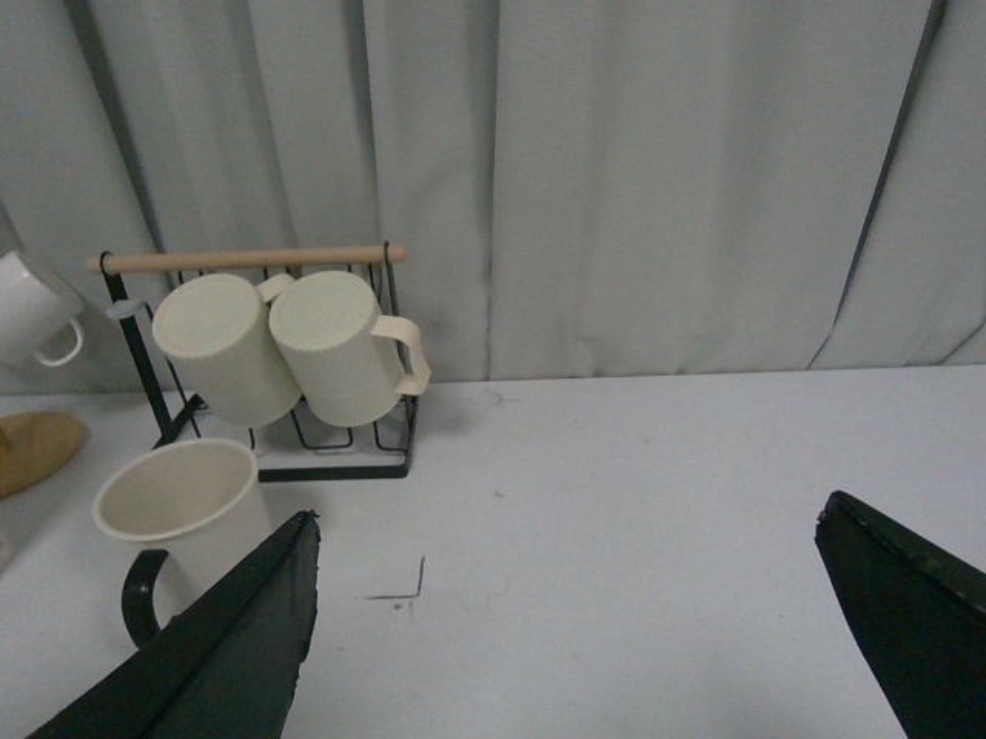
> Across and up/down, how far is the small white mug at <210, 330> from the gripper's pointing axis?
0.199 m left, 0.108 m down
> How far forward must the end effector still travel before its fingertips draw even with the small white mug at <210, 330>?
0.294 m
